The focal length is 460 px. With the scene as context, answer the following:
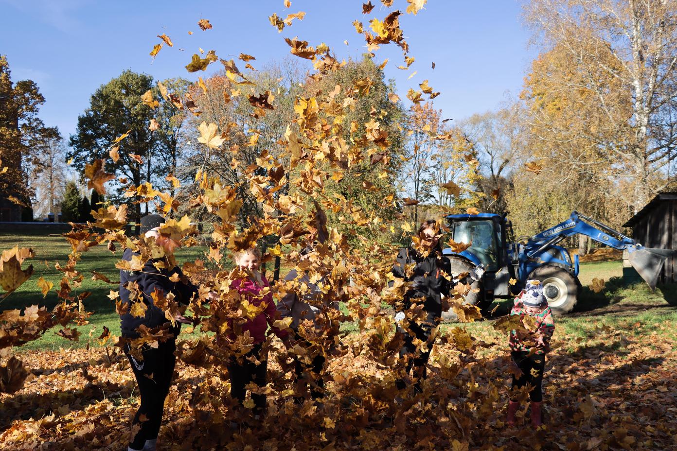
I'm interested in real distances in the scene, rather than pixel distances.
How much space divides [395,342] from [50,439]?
2799 mm

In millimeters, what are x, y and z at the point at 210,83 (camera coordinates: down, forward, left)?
(-6623, 21609, 5964)

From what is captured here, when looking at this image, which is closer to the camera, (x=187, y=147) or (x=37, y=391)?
(x=37, y=391)

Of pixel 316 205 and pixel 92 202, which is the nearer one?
pixel 316 205

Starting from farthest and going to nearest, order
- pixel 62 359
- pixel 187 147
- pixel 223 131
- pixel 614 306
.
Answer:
1. pixel 187 147
2. pixel 614 306
3. pixel 62 359
4. pixel 223 131

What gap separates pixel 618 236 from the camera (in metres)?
10.6

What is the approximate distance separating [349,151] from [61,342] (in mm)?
7857

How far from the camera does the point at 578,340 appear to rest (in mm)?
7109

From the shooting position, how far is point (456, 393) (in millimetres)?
4355

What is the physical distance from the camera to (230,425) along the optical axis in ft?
11.9

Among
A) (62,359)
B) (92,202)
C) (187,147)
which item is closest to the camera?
(62,359)

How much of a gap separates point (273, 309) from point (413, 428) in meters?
1.52

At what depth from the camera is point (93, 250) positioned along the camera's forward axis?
25.9m

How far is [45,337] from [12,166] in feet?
48.4

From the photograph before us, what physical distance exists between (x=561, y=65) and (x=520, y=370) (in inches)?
698

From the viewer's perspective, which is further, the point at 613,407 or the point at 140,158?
the point at 613,407

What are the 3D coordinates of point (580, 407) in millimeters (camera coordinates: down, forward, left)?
(1698, 4324, -2262)

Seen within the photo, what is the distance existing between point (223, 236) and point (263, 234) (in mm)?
422

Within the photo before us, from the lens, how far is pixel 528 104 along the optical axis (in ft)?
69.8

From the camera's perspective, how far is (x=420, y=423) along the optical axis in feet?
12.5

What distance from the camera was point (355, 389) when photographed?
3865 mm

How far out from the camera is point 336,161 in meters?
3.67

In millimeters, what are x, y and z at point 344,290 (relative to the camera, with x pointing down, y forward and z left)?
(504, 3594, -47)
